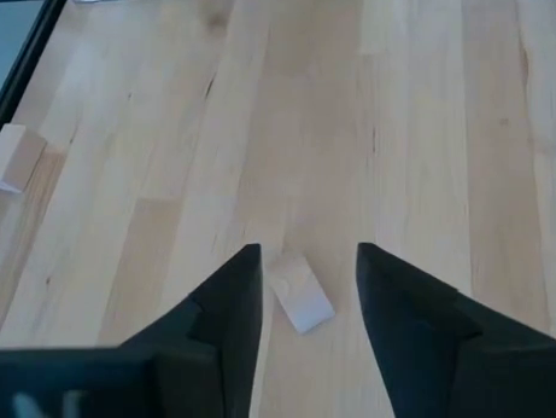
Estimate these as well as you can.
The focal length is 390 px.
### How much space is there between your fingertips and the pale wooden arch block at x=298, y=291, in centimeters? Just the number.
17.4

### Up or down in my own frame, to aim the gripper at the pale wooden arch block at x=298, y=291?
down

